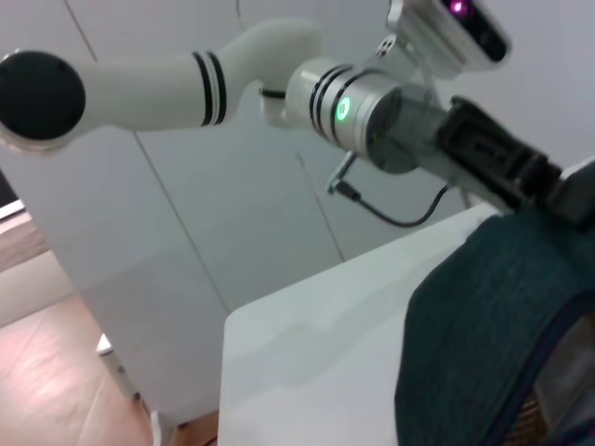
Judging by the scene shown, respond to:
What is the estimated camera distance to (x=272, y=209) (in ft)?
5.07

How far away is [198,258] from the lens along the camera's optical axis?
1.57 metres

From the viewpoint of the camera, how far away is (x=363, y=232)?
1.59 metres

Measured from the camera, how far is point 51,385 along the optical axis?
90.01 inches

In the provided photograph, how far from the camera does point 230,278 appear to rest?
62.98 inches

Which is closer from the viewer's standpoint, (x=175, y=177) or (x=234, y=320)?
(x=234, y=320)

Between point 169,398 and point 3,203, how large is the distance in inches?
161.99

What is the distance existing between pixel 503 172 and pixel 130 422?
1.80m

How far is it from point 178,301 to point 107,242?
0.26m

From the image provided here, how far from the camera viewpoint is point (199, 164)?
1483 millimetres

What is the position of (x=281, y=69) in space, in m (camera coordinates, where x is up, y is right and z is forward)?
(0.135, -0.019, 0.486)

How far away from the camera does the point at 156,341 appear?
1.65 m

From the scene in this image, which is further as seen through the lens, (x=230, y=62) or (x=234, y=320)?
(x=234, y=320)

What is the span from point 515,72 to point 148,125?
0.65 metres

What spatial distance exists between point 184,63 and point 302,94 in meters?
0.10

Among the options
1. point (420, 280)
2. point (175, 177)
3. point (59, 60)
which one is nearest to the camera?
point (59, 60)

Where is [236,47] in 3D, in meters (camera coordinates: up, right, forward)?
(0.149, -0.056, 0.472)

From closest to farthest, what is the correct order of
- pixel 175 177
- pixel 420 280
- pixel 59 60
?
pixel 59 60 < pixel 420 280 < pixel 175 177

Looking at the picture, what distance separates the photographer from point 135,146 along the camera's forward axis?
145.2 centimetres

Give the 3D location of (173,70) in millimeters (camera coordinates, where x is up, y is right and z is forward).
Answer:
(121, -101, 437)

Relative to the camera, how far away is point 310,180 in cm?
152.3

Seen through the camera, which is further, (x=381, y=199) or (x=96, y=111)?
(x=381, y=199)

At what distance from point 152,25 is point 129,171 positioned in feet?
1.21
